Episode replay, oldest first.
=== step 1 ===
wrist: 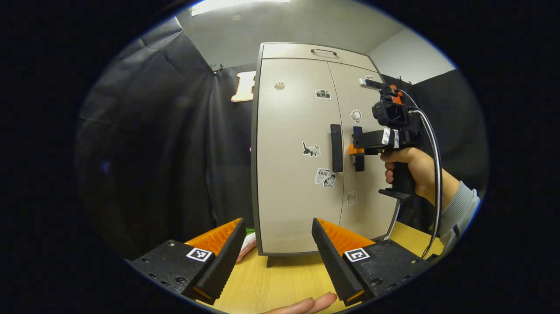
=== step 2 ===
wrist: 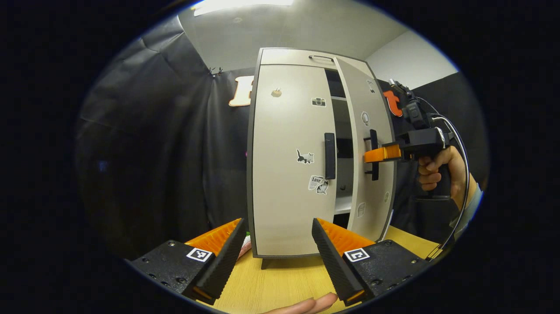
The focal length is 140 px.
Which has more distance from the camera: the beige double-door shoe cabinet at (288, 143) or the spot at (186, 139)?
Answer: the spot at (186, 139)
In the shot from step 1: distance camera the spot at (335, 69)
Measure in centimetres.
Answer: 39.1 cm
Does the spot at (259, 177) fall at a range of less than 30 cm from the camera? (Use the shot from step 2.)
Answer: no
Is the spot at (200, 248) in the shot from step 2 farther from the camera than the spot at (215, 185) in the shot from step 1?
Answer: no
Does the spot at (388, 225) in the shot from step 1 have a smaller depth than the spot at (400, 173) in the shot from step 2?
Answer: yes
